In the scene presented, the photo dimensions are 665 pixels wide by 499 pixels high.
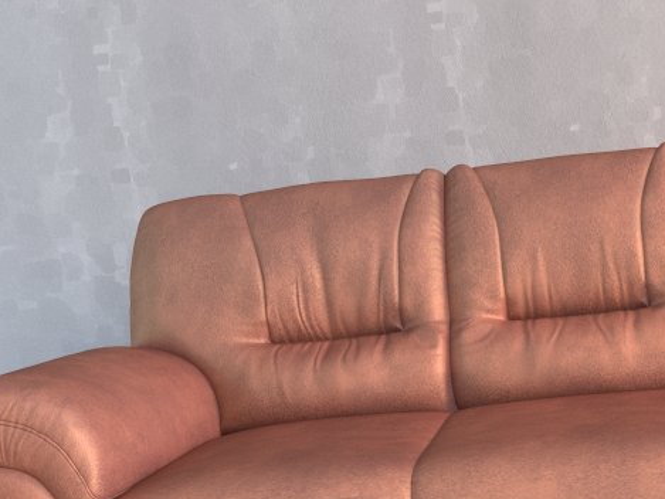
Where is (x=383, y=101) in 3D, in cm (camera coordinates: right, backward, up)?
(16, -381, 45)

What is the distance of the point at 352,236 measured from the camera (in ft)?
9.22

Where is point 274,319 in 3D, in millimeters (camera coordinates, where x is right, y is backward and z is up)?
(-127, -2831, -156)

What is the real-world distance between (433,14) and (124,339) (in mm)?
1391

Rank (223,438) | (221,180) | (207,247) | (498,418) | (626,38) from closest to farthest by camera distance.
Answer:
(498,418) < (223,438) < (207,247) < (626,38) < (221,180)

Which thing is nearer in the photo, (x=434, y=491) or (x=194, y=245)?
(x=434, y=491)

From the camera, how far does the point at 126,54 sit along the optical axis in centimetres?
398

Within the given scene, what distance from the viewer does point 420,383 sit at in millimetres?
2647

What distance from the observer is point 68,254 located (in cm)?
404

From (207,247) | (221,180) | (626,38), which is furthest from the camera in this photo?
(221,180)

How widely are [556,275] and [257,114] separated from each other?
4.86ft

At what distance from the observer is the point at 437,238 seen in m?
2.79

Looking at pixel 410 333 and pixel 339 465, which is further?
pixel 410 333

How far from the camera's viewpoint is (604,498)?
198 centimetres

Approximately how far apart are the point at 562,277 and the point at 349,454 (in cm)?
72

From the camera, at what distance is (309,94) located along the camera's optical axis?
12.6 feet

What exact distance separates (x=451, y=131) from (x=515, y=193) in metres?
1.02

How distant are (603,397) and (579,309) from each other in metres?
0.28

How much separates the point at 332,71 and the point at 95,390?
5.72 feet

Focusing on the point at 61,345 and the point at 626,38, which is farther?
the point at 61,345

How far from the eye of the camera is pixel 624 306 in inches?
106

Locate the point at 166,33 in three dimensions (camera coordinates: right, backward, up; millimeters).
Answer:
(-506, -3943, 667)

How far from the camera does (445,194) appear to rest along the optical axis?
2.86 meters
